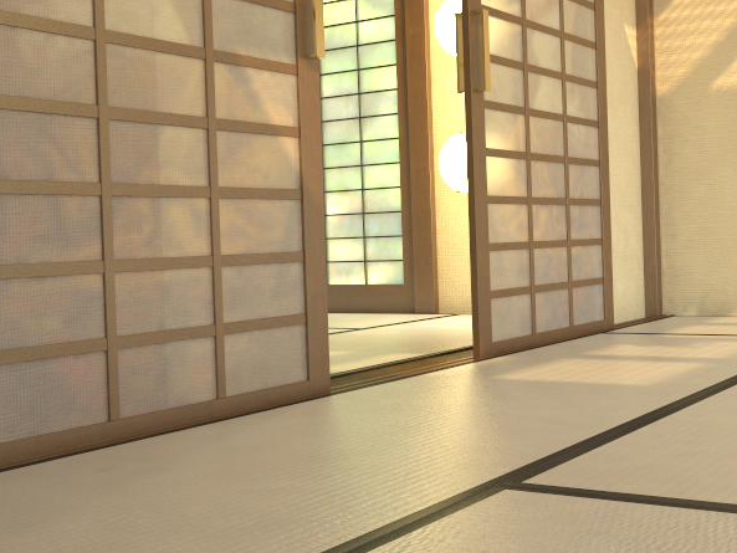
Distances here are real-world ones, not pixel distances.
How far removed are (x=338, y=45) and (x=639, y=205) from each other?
2286 mm

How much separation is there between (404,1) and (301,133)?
3635 millimetres

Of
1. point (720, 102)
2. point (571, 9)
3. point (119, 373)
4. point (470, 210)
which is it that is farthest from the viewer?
point (720, 102)

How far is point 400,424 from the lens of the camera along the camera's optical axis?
2.66m

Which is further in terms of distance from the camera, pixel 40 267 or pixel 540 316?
pixel 540 316

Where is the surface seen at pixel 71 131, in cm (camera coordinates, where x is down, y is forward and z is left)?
(-33, 251, 67)

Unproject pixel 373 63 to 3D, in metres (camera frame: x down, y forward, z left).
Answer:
(-1.32, 6.82, -0.03)

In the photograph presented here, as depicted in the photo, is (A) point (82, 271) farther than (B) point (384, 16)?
No

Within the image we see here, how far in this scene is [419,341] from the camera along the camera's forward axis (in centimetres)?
483

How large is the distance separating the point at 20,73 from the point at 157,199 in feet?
1.57

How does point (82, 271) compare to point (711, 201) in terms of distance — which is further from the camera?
point (711, 201)

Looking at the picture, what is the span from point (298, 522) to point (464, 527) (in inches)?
10.5

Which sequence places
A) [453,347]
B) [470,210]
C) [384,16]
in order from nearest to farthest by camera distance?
[470,210]
[453,347]
[384,16]

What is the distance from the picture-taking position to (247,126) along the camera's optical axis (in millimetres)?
3007

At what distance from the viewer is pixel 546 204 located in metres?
4.58

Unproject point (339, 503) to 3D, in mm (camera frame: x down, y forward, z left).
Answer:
(386, 1878, 48)

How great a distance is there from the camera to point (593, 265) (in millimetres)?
4994

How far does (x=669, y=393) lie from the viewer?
3004 mm

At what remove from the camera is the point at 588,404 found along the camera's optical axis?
9.39 ft

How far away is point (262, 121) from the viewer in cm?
307

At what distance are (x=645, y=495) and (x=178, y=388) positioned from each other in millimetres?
1329

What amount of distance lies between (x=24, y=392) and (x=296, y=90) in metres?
1.24

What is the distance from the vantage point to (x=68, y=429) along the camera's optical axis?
2495 millimetres
